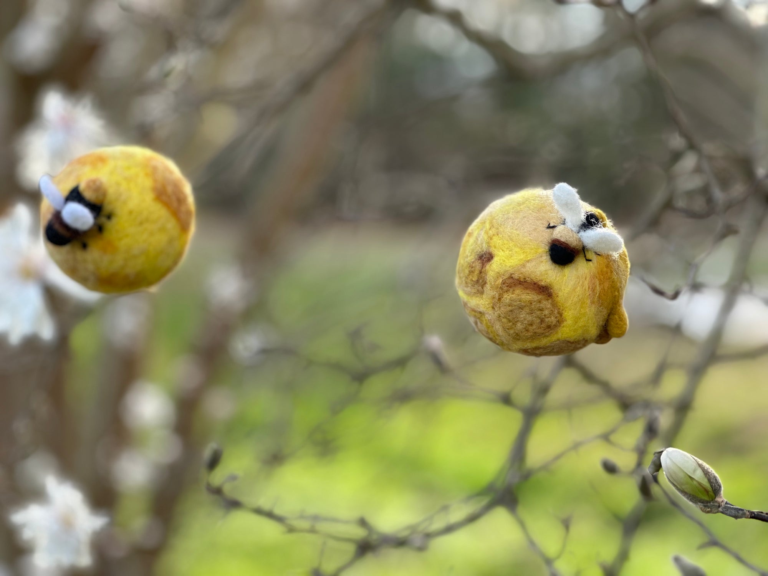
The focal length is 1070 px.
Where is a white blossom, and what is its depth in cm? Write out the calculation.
Pixel: (58, 135)
Edge pixels: (16, 174), (93, 103)
Size in pixels = √((93 - 16)² + (174 - 103)²) = 105 px
Actual size ≈ 8.0 cm
Distance from the camera = focal length × actual size / size in pixels = 1070 × 8.0 / 105 = 81.5 cm
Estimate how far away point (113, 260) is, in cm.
61.1
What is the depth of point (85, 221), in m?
0.592
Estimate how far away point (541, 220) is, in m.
0.571
